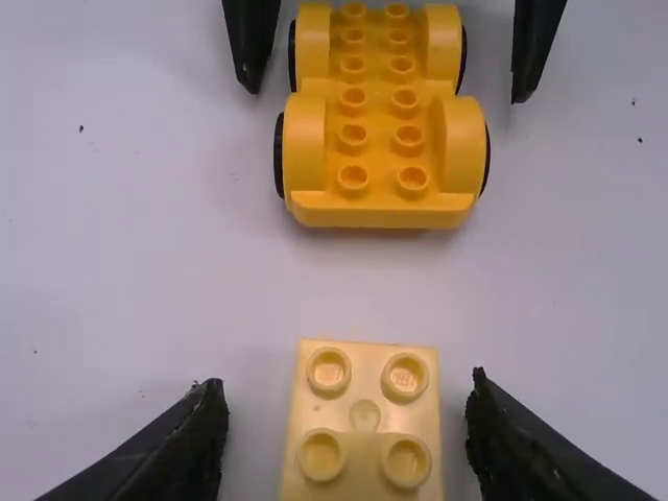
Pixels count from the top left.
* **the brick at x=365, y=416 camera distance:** 8.3 cm
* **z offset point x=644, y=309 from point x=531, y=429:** 5.0 cm
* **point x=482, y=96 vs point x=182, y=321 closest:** point x=182, y=321
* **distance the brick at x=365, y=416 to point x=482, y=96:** 13.4 cm
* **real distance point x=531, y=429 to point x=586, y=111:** 14.0 cm
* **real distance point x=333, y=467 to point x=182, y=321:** 6.1 cm
